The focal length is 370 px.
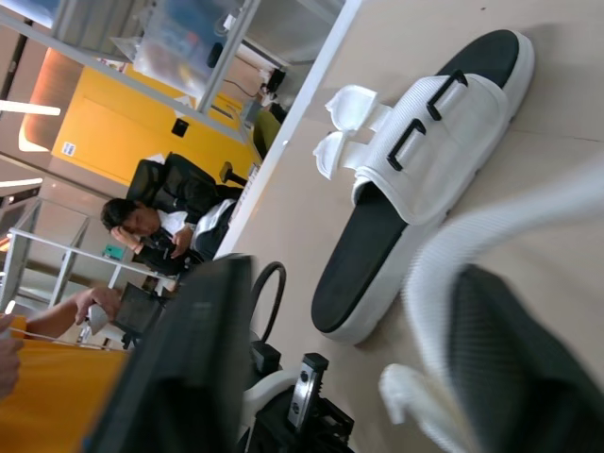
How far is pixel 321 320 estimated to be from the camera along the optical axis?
12.10 inches

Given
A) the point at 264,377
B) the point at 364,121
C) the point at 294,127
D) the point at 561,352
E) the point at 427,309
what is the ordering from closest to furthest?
the point at 561,352 → the point at 427,309 → the point at 264,377 → the point at 364,121 → the point at 294,127

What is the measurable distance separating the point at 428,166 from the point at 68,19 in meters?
1.161

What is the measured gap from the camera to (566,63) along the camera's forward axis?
24.2 cm

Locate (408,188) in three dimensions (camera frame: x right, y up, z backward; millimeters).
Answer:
(75, 29, -257)

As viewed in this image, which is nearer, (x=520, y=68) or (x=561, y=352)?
(x=561, y=352)

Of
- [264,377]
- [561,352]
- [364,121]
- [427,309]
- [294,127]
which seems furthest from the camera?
[294,127]

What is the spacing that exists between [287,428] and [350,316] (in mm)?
97

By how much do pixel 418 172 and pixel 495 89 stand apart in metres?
0.077

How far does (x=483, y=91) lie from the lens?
0.813ft

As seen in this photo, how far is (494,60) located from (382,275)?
17.8 cm

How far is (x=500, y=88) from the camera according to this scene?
25.2cm

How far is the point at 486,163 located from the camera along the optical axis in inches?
10.55

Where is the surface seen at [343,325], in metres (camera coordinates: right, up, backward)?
(0.032, -0.073, -0.282)

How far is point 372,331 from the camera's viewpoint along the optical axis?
0.301 metres

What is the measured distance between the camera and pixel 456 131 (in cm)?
25.3

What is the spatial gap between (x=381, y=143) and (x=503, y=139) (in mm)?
88

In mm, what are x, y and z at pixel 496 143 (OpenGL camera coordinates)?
(143, 62, -265)

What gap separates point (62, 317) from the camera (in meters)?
0.889

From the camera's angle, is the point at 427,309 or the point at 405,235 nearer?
the point at 427,309

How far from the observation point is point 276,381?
232 millimetres

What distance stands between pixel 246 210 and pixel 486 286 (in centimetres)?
75.9
